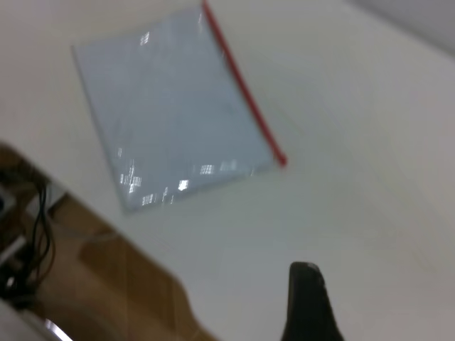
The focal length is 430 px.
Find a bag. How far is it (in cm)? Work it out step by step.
Pixel: (170, 106)
Edge pixels: (98, 133), (244, 83)
Apparent size = sqrt((244 - 98)**2 + (133 - 83)**2) = 154 px
Actual size ~ 23.5 cm
Depth = focal length * actual size / apparent size = 430 * 23.5 / 154 = 65.6 cm
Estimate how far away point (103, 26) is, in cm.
72.6
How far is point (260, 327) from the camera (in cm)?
51.4
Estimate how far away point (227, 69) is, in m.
0.694
